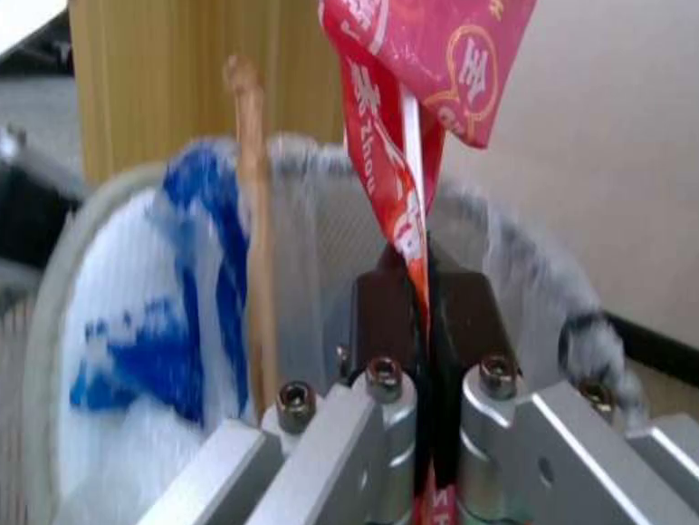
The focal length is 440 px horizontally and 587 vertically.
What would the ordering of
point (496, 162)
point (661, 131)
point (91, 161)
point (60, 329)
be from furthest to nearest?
point (496, 162)
point (661, 131)
point (91, 161)
point (60, 329)

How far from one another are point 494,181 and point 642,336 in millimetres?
336

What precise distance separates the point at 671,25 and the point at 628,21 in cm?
6.0

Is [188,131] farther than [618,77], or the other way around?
[618,77]

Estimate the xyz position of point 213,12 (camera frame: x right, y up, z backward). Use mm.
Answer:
(-131, 181, -429)

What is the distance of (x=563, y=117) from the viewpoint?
0.763 m

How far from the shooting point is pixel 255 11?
0.475 m

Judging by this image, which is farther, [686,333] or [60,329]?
[686,333]

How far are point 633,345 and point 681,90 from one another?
329 mm

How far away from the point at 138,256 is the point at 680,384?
0.849 m

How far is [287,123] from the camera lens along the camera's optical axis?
55.9 cm

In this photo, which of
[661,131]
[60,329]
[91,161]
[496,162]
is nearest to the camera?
[60,329]

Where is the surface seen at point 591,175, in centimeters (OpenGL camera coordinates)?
(42.9, 11.6, -75.5)

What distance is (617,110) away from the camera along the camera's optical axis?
2.345 ft

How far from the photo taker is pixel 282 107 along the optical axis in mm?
545

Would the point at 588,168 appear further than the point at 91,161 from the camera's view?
Yes

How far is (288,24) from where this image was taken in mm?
521

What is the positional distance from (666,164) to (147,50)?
0.760 metres

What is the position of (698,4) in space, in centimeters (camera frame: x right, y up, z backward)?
(52.7, 29.3, -63.2)

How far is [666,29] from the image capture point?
658 millimetres

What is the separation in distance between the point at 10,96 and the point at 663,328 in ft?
6.772

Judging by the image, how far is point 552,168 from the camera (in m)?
0.788

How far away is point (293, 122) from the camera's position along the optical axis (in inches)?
22.41
